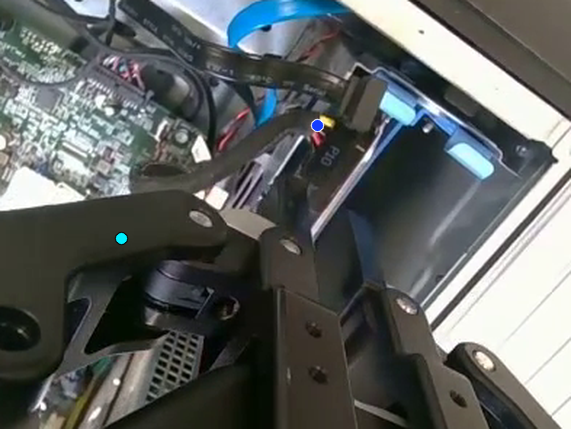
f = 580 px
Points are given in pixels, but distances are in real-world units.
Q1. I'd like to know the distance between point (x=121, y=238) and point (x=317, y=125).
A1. 10.0 cm

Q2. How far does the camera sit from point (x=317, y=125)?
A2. 18.4 cm

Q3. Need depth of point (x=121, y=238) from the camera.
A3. 9.7 cm

